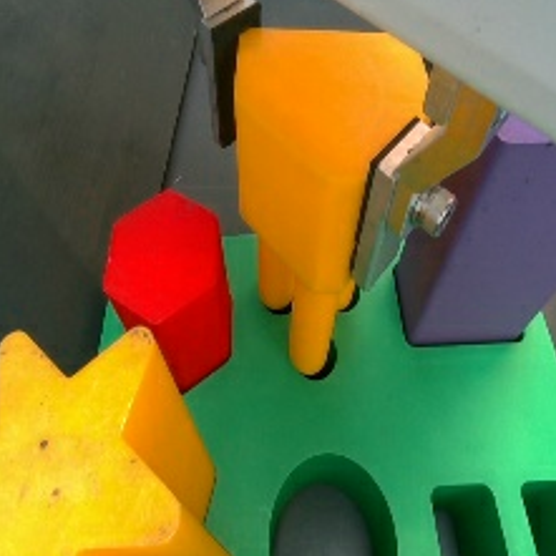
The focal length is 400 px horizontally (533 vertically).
Judging by eye, pixel (x=449, y=333) is 19.3 centimeters from the camera.
Along the camera's viewing axis, pixel (x=109, y=441) is 8.1 centimeters out.
From the lens, pixel (x=280, y=285) is about 19.3 centimeters away.
Pixel (x=280, y=285) and pixel (x=298, y=265) sit about 4.5 centimeters from each other.
From the viewpoint, pixel (x=225, y=189) is farther than pixel (x=242, y=428) by approximately 12.5 centimeters.
